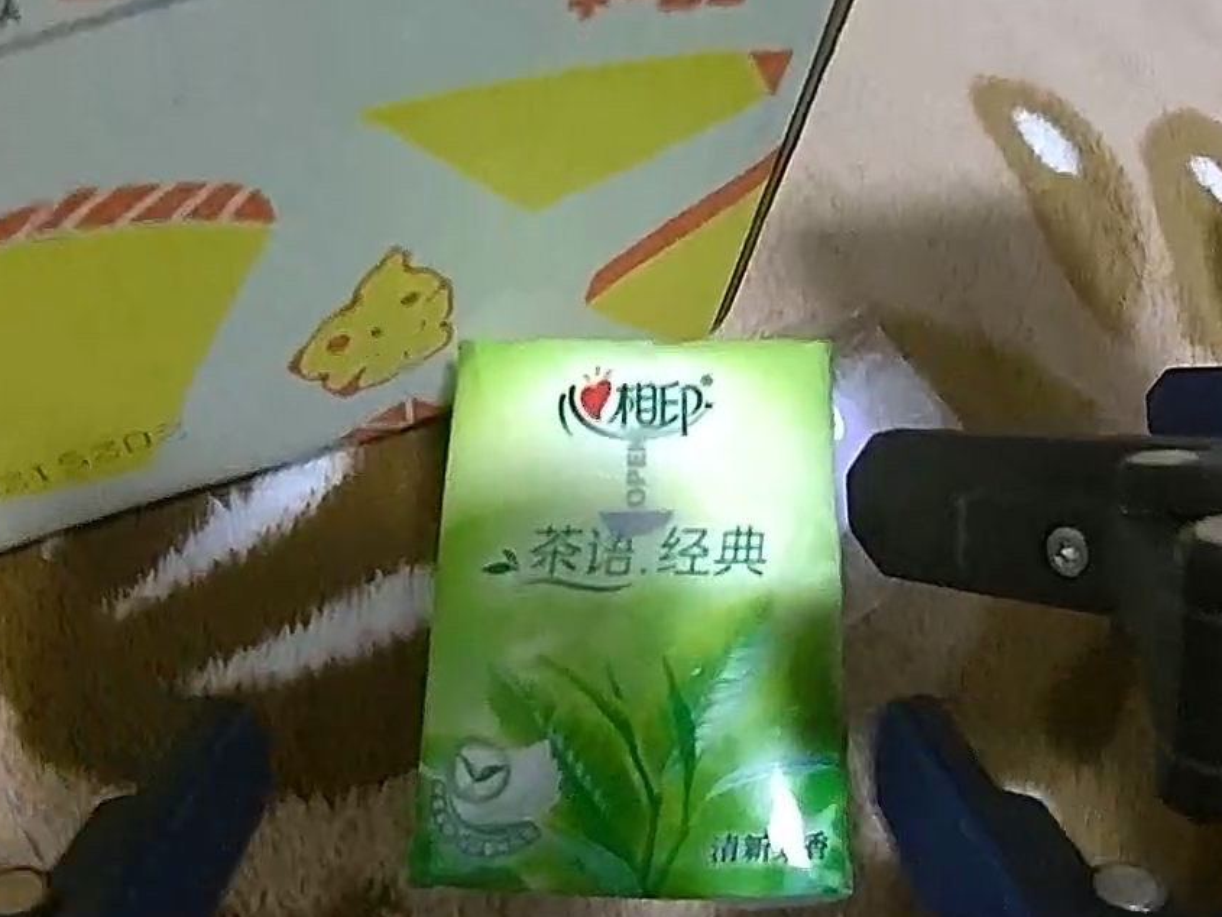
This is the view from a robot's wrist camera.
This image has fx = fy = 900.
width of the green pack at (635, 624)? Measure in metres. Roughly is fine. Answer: About 0.05 m
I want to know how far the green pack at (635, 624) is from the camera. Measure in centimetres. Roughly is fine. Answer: About 10 cm
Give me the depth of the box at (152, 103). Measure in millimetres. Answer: About 75 mm
